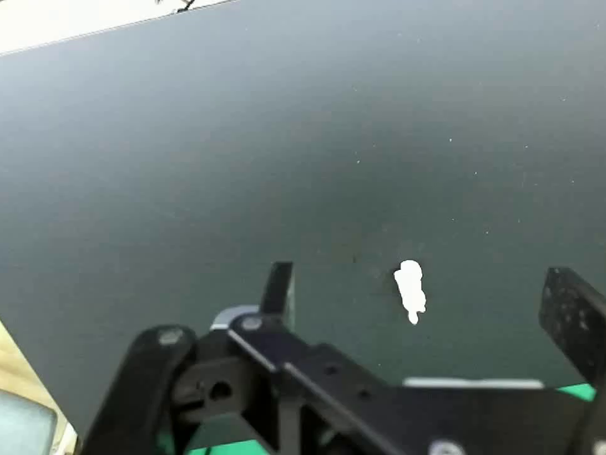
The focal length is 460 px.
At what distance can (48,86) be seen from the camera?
57.7 centimetres

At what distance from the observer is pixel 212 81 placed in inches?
22.19

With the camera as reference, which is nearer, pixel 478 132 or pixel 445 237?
pixel 478 132

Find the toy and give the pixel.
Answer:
[411, 289]

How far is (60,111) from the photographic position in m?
0.589

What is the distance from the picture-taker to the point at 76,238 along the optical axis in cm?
66.8

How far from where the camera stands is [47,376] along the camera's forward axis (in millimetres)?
786

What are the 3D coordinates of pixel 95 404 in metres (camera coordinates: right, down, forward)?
(-0.352, 0.302, 0.814)

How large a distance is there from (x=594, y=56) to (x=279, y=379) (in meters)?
0.612

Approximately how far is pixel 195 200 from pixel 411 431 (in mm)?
589

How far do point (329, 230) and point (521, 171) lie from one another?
27.0 centimetres

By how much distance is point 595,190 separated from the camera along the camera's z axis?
613mm

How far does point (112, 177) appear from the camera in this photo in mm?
626

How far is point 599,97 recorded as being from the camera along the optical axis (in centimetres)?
55.5

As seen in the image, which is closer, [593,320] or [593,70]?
[593,320]

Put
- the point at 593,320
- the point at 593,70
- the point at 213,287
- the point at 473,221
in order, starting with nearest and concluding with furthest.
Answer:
the point at 593,320, the point at 593,70, the point at 473,221, the point at 213,287

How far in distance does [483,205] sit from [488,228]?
38 millimetres

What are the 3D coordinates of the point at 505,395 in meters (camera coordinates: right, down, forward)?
(0.041, 0.034, 0.092)
